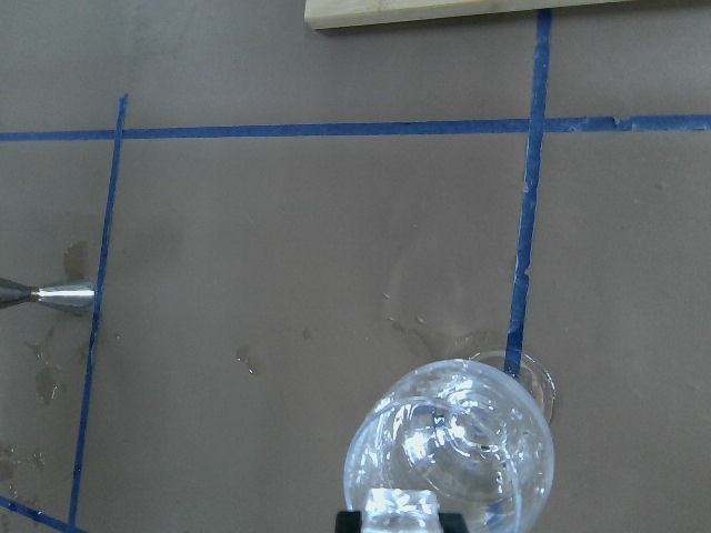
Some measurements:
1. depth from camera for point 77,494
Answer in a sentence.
The z-distance from the camera to point 77,494 is 20.0in.
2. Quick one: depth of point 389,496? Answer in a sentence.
The range from the camera to point 389,496 is 6.2in.
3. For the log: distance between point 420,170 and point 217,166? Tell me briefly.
Straight-line distance, point 420,170 to point 217,166: 7.6in.
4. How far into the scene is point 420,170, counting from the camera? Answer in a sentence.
Relative to the camera, point 420,170 sits at a depth of 15.4in.
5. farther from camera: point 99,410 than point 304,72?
Yes.
